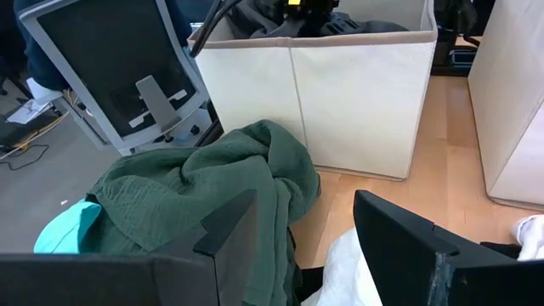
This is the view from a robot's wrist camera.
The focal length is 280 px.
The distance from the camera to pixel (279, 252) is 25.2 centimeters.
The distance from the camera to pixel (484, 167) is 36.2 centimeters.
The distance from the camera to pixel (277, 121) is 38.6 centimeters.
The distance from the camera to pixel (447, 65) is 54.3 centimeters.
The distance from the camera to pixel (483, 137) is 38.8 centimeters.
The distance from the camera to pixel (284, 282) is 27.3 centimeters.
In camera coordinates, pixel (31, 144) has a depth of 241.2 centimeters.
